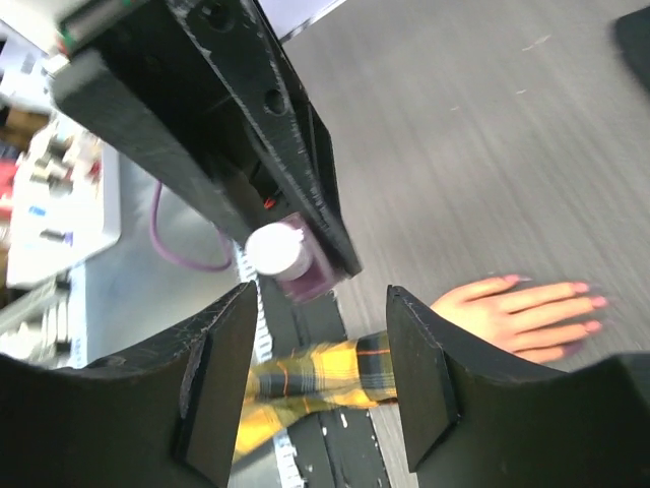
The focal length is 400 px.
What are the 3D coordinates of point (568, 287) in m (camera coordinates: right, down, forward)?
(0.218, 0.039, 0.355)

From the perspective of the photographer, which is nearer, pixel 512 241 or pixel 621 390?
pixel 621 390

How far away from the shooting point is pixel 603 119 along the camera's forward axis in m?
0.395

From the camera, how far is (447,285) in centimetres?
42.5

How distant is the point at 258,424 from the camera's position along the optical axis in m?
0.434

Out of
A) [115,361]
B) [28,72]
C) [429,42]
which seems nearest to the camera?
[115,361]

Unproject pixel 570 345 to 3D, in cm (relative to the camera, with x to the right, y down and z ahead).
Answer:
(22.1, 9.2, 35.6)

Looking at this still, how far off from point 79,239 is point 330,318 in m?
0.511

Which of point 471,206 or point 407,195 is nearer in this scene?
point 471,206

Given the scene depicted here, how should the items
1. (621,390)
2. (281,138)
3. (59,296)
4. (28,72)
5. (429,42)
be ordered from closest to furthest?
(621,390) < (281,138) < (28,72) < (429,42) < (59,296)

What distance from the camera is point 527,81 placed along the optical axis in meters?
0.440

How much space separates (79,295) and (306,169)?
0.726 meters

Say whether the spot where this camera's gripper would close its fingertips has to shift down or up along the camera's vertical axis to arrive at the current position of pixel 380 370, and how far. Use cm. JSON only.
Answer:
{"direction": "down", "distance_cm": 10.5}

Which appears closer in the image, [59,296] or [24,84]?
[24,84]

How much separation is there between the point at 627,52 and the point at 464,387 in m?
0.479

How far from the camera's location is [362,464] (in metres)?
0.418

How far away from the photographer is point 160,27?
12.9cm

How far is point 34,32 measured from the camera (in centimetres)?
12.9

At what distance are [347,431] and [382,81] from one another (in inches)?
17.16

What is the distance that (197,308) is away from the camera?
579mm

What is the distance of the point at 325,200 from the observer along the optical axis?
0.166 m

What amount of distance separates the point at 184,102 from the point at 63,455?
13.7 centimetres

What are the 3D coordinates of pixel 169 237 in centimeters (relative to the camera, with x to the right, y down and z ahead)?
(-25.6, -1.0, 64.5)

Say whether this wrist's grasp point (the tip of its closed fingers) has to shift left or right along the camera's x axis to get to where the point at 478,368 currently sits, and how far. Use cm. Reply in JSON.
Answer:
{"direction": "right", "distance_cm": 2.9}

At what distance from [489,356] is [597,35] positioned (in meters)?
0.491

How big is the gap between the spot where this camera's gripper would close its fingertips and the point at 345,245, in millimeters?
30

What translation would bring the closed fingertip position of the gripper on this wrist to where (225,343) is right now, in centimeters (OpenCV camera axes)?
(-2.3, 0.8, -4.6)
